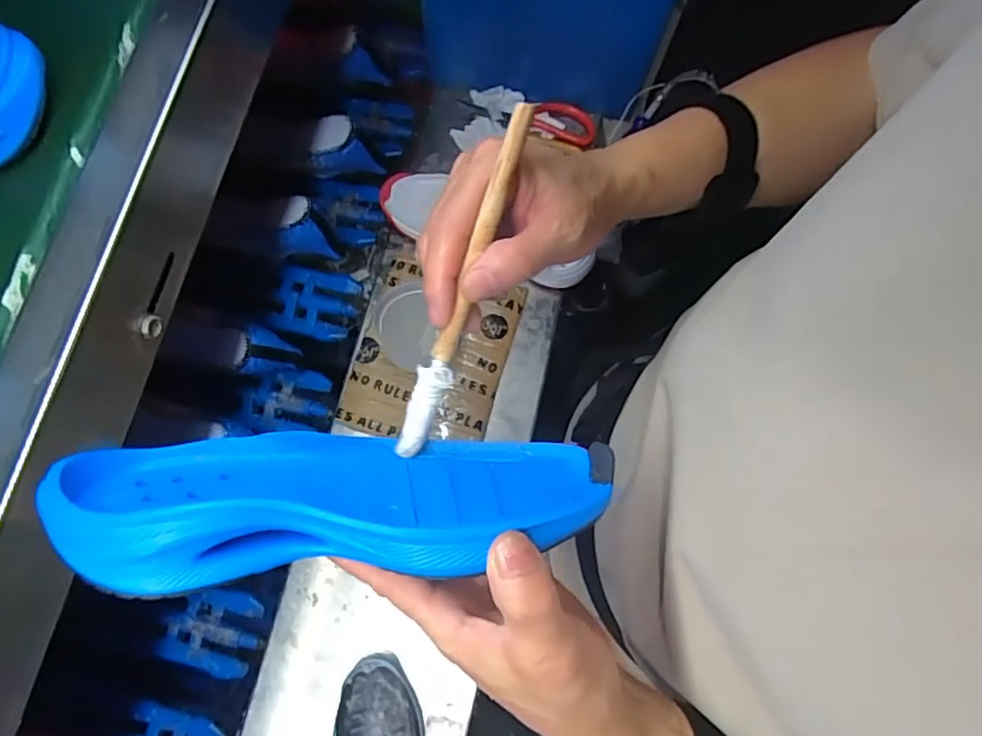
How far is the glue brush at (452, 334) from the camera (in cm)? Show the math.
Opposite edges: (517, 105), (410, 456)
True span across the line of sight ~ 18.0 cm
Span in pixels = sqrt((517 - 410)**2 + (456 - 105)**2) = 367 px
Focal length ~ 570 px
Depth = focal length * true span / span in pixels = 570 * 18.0 / 367 = 28.0 cm
